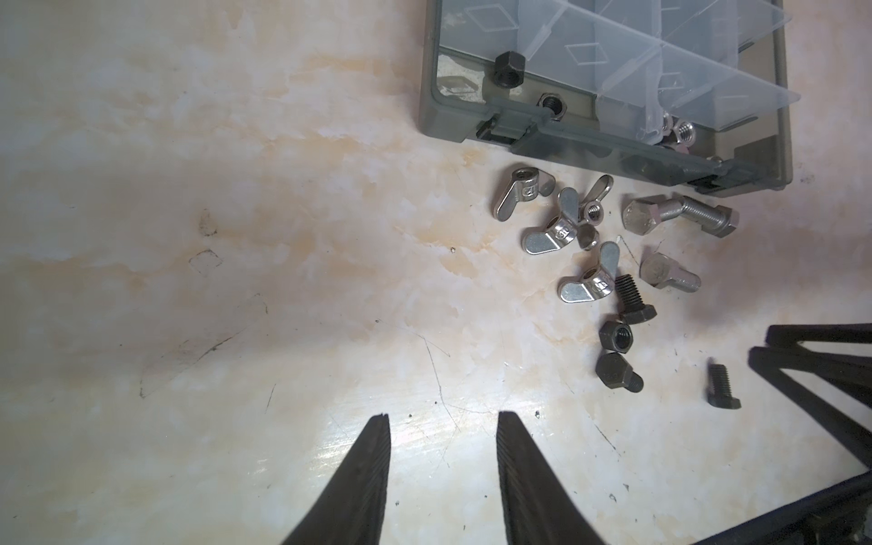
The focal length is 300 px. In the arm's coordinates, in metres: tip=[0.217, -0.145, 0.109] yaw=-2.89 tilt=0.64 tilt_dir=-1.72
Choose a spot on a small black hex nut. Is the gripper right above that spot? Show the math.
Small black hex nut: pixel (510, 63)
Going straight down, the gripper lands at: (394, 370)
Offset right in the image ≈ 0.072 m
Offset up in the image ≈ 0.187 m
Image right, in the arm's axes = (cos(yaw), sin(yaw)) = (cos(-2.89), sin(-2.89)) = (-0.969, -0.249)
Image up, in the arm's axes = (-sin(yaw), cos(yaw)) = (0.249, -0.969)
Move = offset right × image right + offset up × image up = 0.072 × (-0.969, -0.249) + 0.187 × (0.249, -0.969) = (-0.023, -0.199) m
New position = tip + move = (0.217, -0.145) + (-0.023, -0.199) = (0.194, -0.344) m
Length of the move = √((-0.023)² + (-0.199)²) = 0.200 m
Lined up (within 0.02 m)? 0.200 ≥ 0.02, so no
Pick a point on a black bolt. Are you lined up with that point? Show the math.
Black bolt: pixel (637, 313)
Going straight down, the gripper lands at: (394, 370)
Offset right in the image ≈ 0.175 m
Offset up in the image ≈ 0.030 m
Image right, in the arm's axes = (cos(yaw), sin(yaw)) = (cos(-2.89), sin(-2.89)) = (-0.969, -0.249)
Image up, in the arm's axes = (-sin(yaw), cos(yaw)) = (0.249, -0.969)
Move = offset right × image right + offset up × image up = 0.175 × (-0.969, -0.249) + 0.030 × (0.249, -0.969) = (-0.162, -0.073) m
New position = tip + move = (0.217, -0.145) + (-0.162, -0.073) = (0.055, -0.218) m
Length of the move = √((-0.162)² + (-0.073)²) = 0.178 m
Lined up (within 0.02 m)? 0.178 ≥ 0.02, so no
